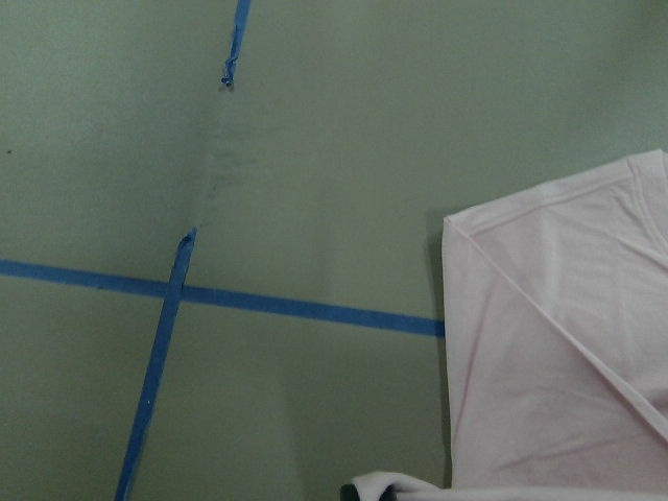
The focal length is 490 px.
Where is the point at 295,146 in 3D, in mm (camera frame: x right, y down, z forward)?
(-26, -73, 330)

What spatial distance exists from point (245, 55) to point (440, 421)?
281 mm

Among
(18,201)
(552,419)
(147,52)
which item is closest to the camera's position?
(552,419)

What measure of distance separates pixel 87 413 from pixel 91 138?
0.19 m

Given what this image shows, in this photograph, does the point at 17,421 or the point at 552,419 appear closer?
the point at 552,419

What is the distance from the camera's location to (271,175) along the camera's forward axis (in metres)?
0.33

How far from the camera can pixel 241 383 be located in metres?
0.29

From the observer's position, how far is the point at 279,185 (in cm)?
32.2

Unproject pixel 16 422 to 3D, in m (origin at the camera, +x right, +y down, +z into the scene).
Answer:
(-0.190, 0.101, 0.288)

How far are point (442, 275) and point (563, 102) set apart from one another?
5.80 inches

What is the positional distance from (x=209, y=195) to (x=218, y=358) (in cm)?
10.7

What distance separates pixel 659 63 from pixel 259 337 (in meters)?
0.33

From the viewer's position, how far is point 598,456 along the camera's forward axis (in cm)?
26.0

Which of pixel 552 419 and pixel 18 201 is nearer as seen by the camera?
pixel 552 419

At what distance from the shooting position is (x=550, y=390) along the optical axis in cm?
27.1

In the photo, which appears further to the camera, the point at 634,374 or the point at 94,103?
the point at 94,103

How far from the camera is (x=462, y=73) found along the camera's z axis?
0.34m

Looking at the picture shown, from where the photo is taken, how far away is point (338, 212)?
0.31m

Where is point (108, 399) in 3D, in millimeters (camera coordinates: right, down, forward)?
(-135, 87, 289)

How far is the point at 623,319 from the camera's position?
0.921ft

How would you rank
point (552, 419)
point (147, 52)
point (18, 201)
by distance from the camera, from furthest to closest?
point (147, 52) > point (18, 201) > point (552, 419)

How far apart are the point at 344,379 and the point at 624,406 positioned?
0.509 ft

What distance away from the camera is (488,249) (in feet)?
0.98
